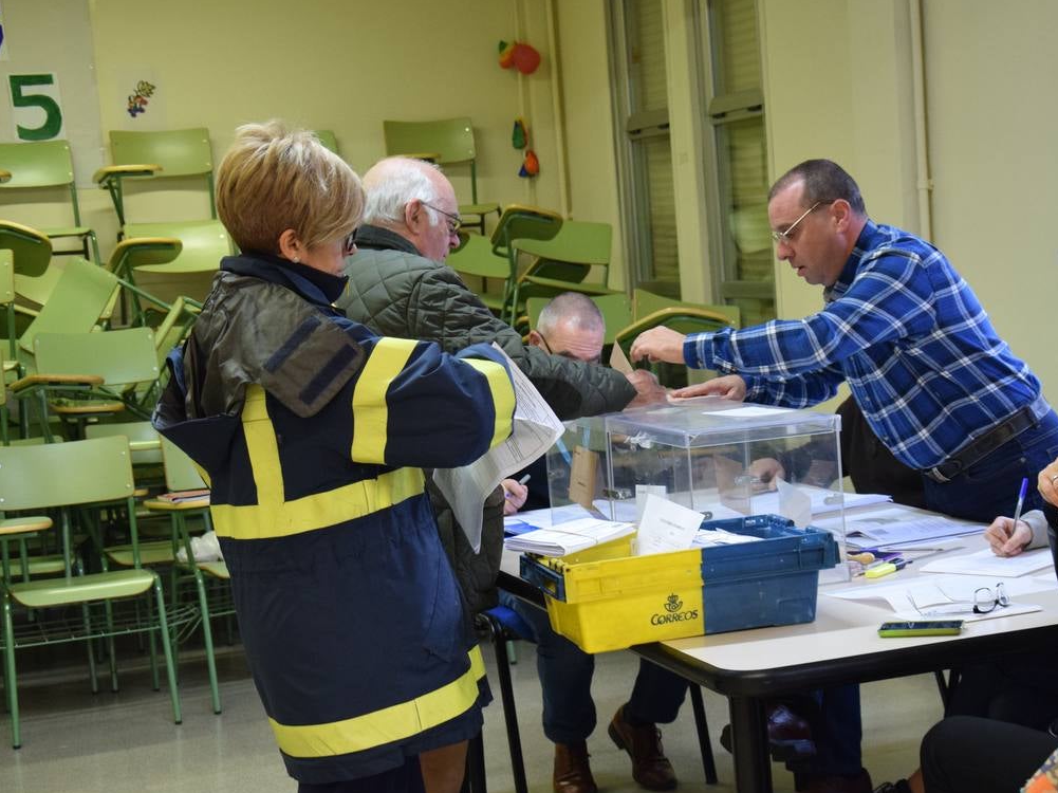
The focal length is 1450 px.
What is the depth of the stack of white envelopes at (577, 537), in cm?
248.0
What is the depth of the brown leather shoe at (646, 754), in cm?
388.1
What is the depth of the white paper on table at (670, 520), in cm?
244.3
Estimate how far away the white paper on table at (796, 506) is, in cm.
277.0
